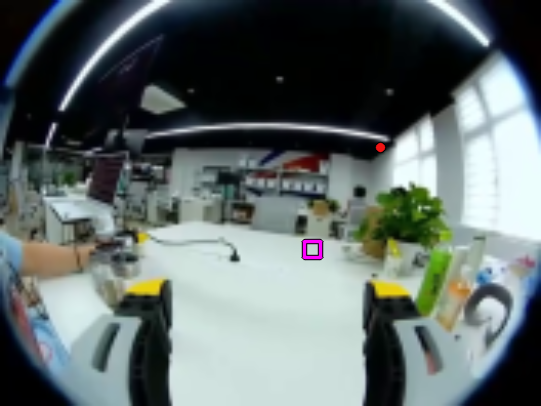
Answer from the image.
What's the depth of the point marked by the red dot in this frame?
About 13.1 ft.
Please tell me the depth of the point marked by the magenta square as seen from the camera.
About 2.8 ft.
